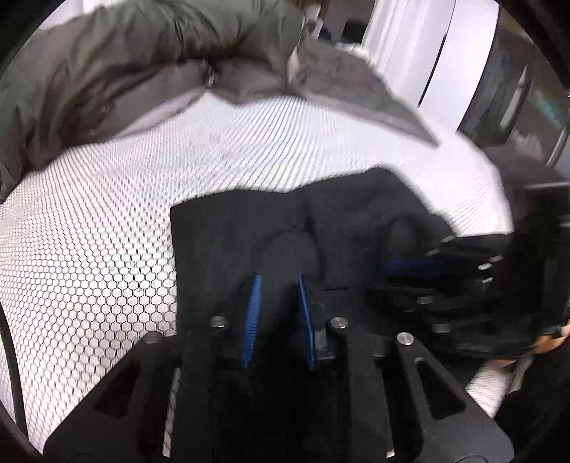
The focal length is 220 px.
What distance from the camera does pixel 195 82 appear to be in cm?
44.0

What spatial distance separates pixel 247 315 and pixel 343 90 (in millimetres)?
686

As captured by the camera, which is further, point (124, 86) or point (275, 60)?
point (275, 60)

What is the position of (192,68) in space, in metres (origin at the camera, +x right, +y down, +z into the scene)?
(-0.227, -0.409, 0.426)

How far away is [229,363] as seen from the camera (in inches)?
2.44

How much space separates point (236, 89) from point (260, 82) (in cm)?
7.3

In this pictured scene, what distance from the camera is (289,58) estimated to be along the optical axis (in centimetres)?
48.6

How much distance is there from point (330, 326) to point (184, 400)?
0.192ft

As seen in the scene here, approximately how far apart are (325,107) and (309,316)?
57.9cm

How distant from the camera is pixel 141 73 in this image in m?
0.325

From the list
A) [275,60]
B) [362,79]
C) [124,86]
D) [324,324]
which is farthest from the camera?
[362,79]

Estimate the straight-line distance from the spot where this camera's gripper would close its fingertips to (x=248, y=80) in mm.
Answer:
547

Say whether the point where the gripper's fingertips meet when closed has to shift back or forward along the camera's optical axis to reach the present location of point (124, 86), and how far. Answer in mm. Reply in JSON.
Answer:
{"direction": "forward", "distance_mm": 174}

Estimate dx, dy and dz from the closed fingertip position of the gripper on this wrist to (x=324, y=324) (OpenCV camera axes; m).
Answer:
(0.018, 0.005, -0.049)

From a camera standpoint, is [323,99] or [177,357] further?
[323,99]

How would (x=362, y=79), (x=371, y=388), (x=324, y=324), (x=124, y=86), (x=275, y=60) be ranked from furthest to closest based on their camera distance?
(x=362, y=79)
(x=275, y=60)
(x=124, y=86)
(x=324, y=324)
(x=371, y=388)

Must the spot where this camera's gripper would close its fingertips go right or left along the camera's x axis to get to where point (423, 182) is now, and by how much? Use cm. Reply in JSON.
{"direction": "right", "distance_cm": 31.3}

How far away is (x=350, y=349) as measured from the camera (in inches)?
2.51

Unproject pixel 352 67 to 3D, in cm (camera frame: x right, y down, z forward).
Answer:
(29.8, -65.8, 69.8)

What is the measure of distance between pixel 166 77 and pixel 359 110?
511mm

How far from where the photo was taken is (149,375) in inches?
1.88

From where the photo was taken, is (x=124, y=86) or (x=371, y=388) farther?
(x=124, y=86)

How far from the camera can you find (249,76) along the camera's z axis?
480 millimetres

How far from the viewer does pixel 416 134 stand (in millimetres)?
524

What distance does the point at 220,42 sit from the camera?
1.355 ft

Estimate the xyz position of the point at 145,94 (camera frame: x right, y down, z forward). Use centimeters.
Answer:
(-29.8, -29.3, 35.3)

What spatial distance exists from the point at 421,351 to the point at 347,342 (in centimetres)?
2.9
